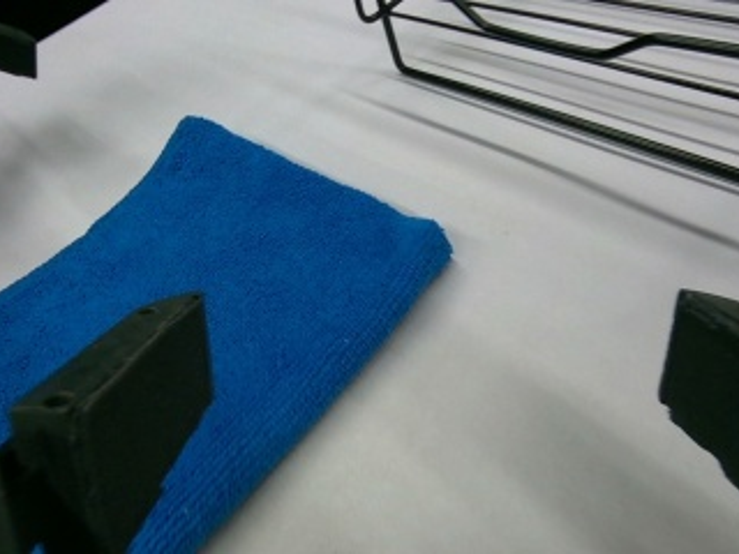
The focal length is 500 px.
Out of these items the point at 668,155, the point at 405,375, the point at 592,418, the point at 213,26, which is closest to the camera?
the point at 592,418

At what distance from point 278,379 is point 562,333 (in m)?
0.091

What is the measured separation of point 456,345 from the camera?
0.162 metres

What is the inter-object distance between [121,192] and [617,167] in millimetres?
242

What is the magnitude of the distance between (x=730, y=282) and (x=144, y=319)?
16.1cm

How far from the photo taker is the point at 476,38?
0.876 ft

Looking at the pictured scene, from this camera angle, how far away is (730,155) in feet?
0.576

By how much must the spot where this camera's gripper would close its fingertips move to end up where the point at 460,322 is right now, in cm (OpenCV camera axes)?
(1.7, 0.7, 5.5)

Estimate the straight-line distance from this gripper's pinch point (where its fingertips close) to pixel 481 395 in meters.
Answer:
0.051

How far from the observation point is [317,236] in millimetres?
194

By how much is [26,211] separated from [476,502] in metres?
0.286

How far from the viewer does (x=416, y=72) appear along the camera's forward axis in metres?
0.256

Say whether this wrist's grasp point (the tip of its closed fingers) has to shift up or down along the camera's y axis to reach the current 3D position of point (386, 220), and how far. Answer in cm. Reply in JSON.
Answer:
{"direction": "up", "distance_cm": 2.9}

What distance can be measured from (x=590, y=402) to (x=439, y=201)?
9.8 centimetres

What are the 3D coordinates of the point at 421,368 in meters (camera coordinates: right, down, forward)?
(0.017, 0.029, 0.161)

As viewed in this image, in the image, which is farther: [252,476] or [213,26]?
[213,26]

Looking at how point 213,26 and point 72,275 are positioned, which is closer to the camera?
point 72,275

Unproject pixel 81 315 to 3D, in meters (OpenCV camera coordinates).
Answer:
(-0.118, 0.016, 0.209)

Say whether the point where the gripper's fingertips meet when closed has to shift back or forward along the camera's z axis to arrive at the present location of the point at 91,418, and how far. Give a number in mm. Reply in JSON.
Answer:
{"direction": "back", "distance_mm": 50}

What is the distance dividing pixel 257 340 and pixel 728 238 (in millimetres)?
160

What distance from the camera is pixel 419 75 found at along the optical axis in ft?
0.840

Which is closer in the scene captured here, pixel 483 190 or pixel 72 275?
pixel 483 190

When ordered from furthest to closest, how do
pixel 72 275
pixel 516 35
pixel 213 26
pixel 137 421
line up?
1. pixel 213 26
2. pixel 516 35
3. pixel 72 275
4. pixel 137 421

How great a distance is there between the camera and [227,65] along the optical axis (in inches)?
12.89

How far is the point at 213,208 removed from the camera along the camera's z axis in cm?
22.4

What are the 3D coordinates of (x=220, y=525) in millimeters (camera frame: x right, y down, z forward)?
(-44, 73, 149)

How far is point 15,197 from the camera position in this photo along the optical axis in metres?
0.299
